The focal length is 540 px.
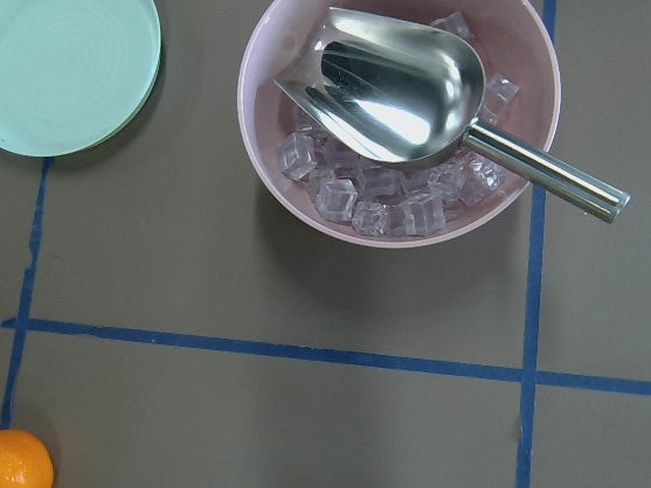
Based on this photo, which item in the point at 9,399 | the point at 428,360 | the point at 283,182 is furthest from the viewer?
the point at 9,399

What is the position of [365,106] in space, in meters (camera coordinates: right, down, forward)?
(0.027, -0.093, 0.364)

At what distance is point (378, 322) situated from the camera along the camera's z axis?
414 millimetres

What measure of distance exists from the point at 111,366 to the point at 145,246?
0.098 meters

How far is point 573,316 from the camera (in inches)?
15.67

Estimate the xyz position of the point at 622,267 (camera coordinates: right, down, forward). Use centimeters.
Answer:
(22.1, 1.8, 39.8)

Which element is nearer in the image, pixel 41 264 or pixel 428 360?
pixel 428 360

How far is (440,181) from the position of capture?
36.7 centimetres

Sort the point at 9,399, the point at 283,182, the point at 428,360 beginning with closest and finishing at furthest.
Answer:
the point at 283,182 → the point at 428,360 → the point at 9,399

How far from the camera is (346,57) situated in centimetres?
38.2

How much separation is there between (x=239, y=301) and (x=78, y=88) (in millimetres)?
231

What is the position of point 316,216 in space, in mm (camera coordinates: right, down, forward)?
(-6, -19, 370)

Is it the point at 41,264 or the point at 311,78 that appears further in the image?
the point at 41,264

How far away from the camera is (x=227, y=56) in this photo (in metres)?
0.456

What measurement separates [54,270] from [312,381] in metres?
0.232

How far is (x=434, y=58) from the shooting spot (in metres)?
0.349

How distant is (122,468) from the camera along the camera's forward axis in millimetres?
424

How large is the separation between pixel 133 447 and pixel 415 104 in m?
0.334

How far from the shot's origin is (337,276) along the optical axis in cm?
42.2

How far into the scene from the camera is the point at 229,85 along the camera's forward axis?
45.2cm

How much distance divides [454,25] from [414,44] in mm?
51

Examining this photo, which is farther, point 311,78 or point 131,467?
point 131,467

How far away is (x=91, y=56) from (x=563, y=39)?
1.287ft
